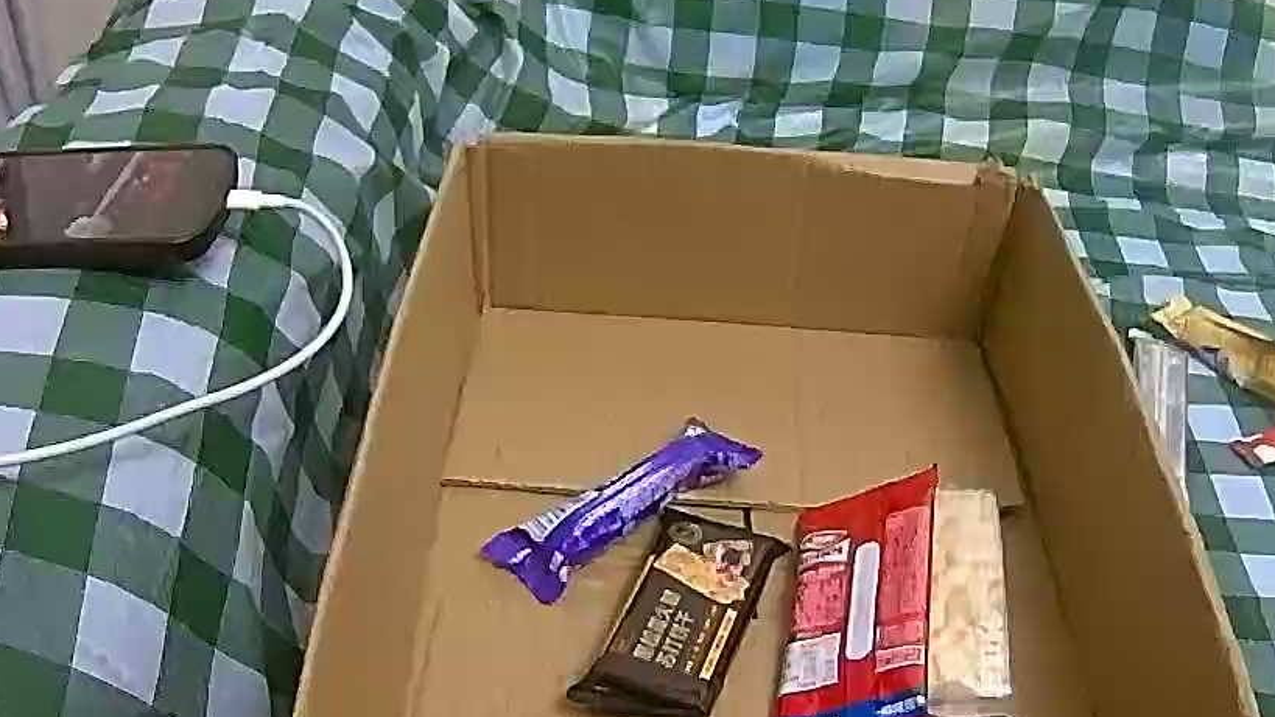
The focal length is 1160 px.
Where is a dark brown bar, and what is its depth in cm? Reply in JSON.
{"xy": [684, 621], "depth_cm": 41.8}
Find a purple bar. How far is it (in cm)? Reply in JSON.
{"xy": [618, 507], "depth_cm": 45.7}
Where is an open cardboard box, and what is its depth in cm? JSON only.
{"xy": [1118, 408], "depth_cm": 40.3}
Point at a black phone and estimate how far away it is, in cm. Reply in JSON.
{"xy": [45, 209], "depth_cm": 40.3}
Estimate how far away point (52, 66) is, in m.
1.03
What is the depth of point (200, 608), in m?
0.35
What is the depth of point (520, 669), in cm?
42.2
